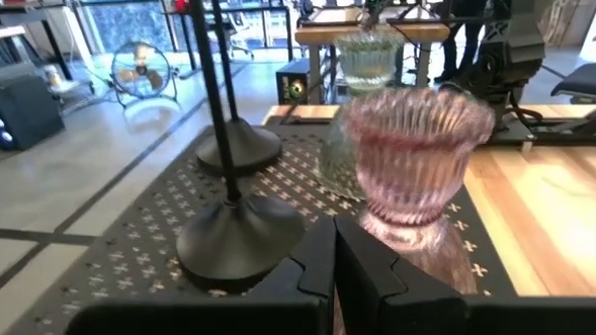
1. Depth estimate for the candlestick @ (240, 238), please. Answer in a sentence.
Seen from the camera, the candlestick @ (240, 238) lies at a depth of 16 centimeters.
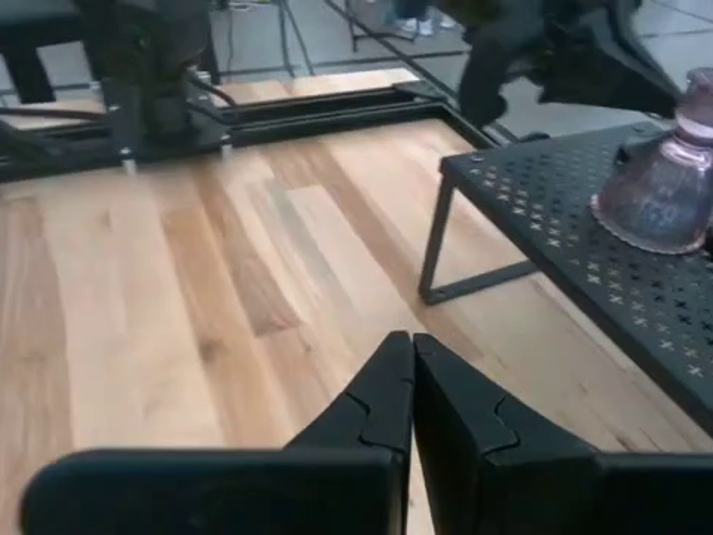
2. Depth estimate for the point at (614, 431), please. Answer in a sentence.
Seen from the camera, the point at (614, 431) lies at a depth of 34 centimeters.
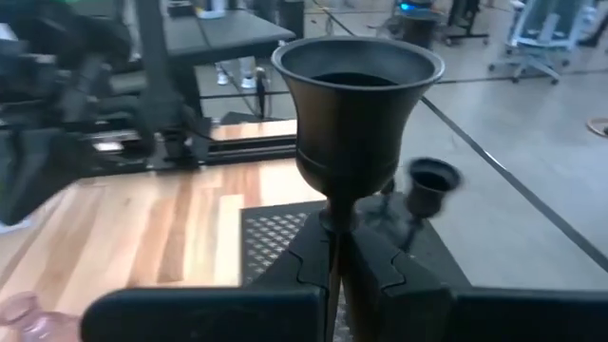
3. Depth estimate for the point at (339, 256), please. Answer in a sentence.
Seen from the camera, the point at (339, 256) lies at a depth of 9 centimeters.
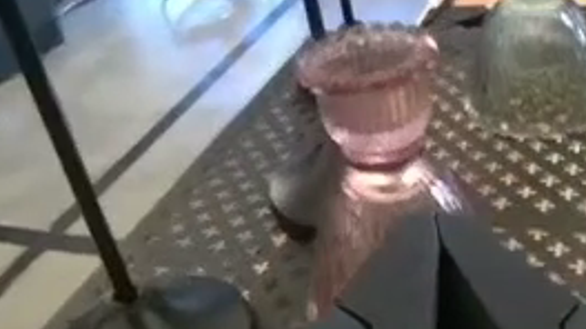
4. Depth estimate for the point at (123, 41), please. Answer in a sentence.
Seen from the camera, the point at (123, 41) lies at a depth of 347 centimeters.
